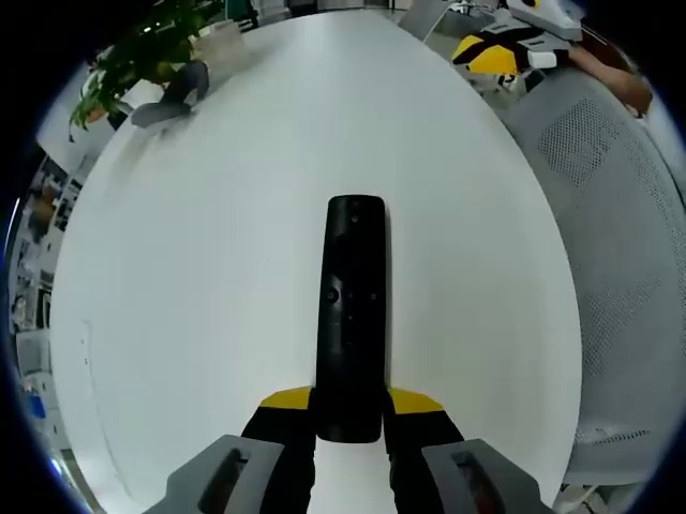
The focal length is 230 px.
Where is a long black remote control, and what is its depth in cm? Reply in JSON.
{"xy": [348, 396], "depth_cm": 10.7}
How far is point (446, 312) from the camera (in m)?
0.138
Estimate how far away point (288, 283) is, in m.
0.147
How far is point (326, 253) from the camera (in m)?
0.132
